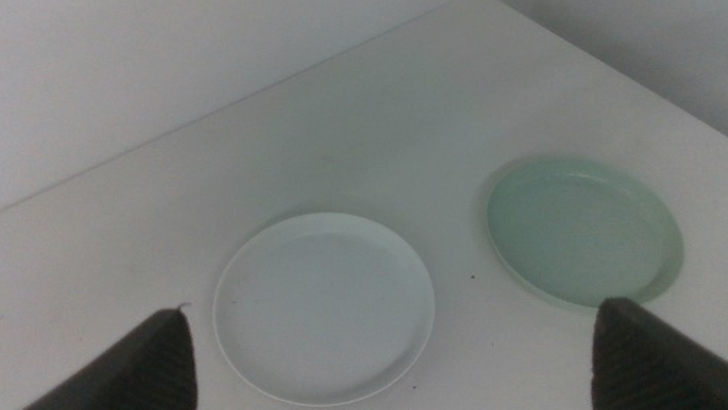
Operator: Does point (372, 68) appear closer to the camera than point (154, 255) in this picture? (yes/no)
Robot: No
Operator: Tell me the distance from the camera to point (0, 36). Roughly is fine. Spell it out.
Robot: Five hundred forty-seven millimetres
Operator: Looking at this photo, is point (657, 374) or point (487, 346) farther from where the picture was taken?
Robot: Point (487, 346)
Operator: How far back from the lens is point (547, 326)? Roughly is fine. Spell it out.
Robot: Five hundred seventy millimetres
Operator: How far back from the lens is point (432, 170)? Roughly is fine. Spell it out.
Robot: Six hundred ninety-four millimetres
